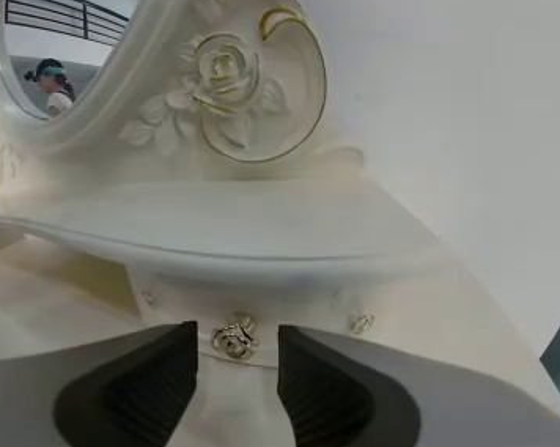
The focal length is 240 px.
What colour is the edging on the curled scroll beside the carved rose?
The edging on the scroll is gold.
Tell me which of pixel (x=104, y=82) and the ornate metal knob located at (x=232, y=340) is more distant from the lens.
Pixel (x=104, y=82) is further away.
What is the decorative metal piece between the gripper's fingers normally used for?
Pulling a drawer open
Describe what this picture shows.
A gripper with two dark fingers is in front of an ornate white dresser with a carved rose, a mirror and a small drawer with a decorative metal knob.
